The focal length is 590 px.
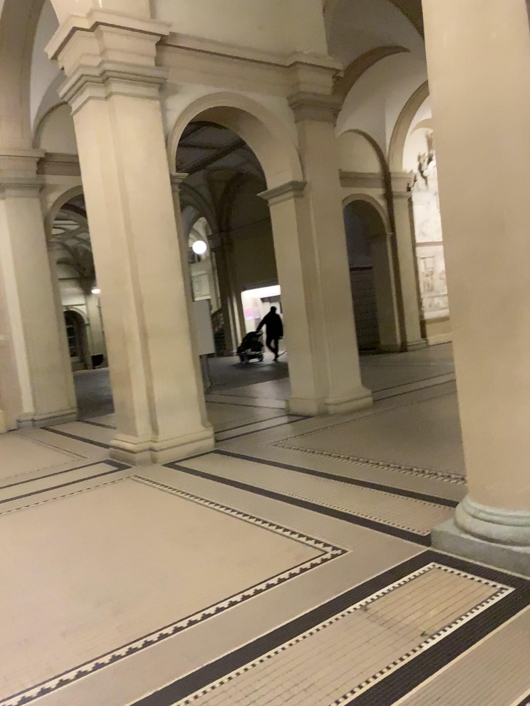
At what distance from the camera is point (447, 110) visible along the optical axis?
10.0 feet

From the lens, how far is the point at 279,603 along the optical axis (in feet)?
9.63

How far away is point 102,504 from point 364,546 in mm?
2413

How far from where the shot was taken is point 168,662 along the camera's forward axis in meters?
2.55

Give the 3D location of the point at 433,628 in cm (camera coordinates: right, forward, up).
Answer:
(73, 253, -122)

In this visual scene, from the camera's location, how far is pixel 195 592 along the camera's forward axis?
10.4ft

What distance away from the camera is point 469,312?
3084 mm

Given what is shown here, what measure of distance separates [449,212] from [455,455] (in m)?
2.51

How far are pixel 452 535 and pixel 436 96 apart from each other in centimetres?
238

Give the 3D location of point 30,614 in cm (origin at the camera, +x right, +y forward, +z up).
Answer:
(-124, 312, -143)

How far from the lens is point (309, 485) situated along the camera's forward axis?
15.6ft

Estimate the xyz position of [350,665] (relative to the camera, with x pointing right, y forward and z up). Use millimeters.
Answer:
(347, 2348, -1276)

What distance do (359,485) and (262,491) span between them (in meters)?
0.78

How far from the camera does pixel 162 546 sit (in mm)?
3877

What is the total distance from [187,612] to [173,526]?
50.0 inches

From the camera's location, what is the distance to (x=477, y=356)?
310 cm

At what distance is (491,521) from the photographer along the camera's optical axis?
3133 mm

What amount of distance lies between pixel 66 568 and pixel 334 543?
168cm
